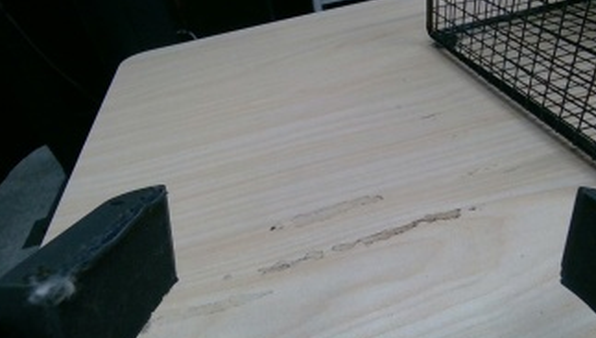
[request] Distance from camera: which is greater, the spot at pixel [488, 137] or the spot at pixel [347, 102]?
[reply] The spot at pixel [347, 102].
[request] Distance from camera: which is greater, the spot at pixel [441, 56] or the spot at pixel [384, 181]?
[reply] The spot at pixel [441, 56].
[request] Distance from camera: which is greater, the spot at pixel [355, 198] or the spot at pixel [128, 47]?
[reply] The spot at pixel [128, 47].
